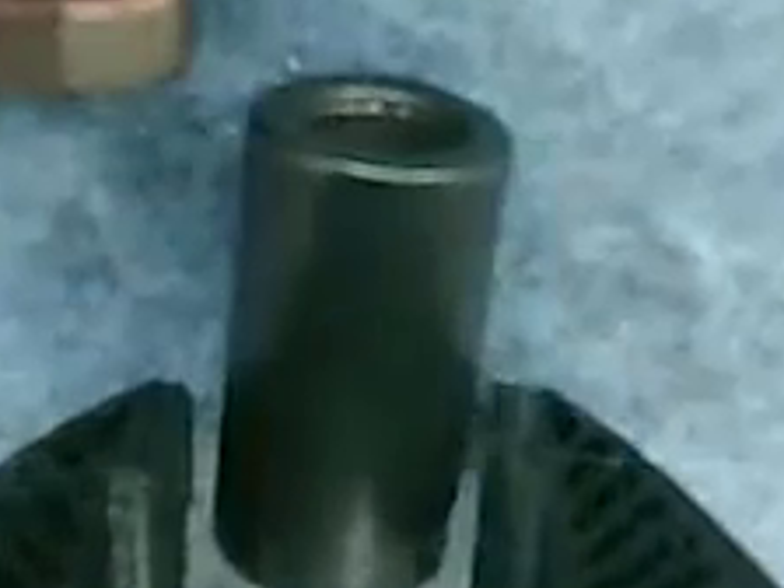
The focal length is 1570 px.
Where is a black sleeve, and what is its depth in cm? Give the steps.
Position in the image: (365, 316)
Edge pixels: (228, 328), (479, 349)
Size in pixels = √((479 − 228)² + (349 − 328)²) = 252 px
Real size ≈ 1.7 cm
Distance = focal length × real size ÷ size in pixels = 1570 × 1.7 ÷ 252 = 10.6 cm
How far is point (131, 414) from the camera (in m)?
0.113
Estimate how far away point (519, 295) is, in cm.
11.9
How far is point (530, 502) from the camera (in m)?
0.106
